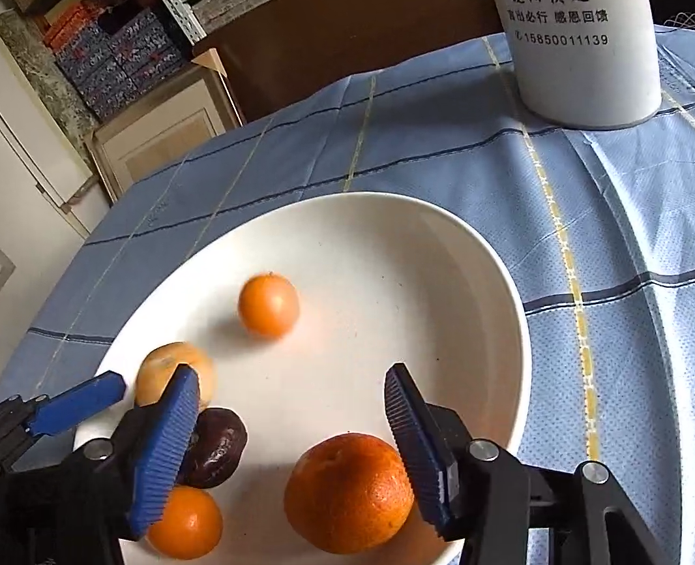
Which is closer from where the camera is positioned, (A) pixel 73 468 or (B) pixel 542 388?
(A) pixel 73 468

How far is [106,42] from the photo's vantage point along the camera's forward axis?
3.406 feet

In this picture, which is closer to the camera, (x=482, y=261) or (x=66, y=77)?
(x=482, y=261)

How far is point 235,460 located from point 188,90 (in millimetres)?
1160

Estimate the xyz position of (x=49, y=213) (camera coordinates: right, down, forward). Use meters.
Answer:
(-1.042, -0.241, 1.119)

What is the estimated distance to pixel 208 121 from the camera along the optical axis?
1.088 m

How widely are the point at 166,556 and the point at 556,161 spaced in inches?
13.15

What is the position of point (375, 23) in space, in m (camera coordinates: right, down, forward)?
(0.095, -0.672, 0.896)

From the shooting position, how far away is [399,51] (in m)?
0.939

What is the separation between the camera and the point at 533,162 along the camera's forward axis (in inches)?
10.11

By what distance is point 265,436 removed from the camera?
0.193 m

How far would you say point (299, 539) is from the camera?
14.5cm

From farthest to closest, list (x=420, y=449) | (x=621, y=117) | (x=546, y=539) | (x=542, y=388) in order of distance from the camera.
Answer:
1. (x=621, y=117)
2. (x=542, y=388)
3. (x=546, y=539)
4. (x=420, y=449)

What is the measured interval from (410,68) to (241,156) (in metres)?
0.248

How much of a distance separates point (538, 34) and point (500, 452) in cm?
28.6

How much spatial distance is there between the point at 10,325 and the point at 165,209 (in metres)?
0.981

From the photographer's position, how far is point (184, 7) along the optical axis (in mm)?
915

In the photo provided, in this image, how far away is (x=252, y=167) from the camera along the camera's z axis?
0.445 meters

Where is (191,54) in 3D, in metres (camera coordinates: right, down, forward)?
(-0.479, -0.732, 1.064)

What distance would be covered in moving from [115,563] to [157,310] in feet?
0.796

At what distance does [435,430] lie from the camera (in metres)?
0.087

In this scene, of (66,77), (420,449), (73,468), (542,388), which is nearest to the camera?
(73,468)

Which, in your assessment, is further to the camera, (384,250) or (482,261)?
(384,250)
